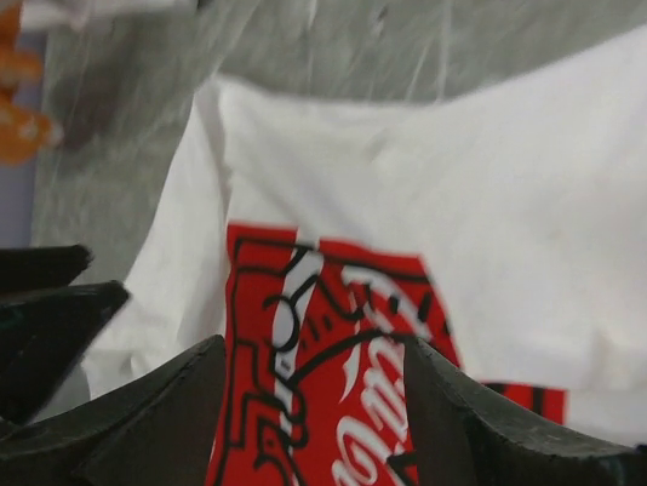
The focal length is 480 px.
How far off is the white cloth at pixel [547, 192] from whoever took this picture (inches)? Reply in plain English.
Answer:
Its depth is about 9.3 inches.
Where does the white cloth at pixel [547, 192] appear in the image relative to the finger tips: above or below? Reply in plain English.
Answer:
In the image, the white cloth at pixel [547, 192] is above the finger tips.
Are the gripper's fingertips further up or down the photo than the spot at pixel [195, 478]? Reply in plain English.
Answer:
In the photo, the gripper's fingertips appear further up.
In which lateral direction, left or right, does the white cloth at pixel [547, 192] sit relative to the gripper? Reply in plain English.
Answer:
Right, judging by the image.
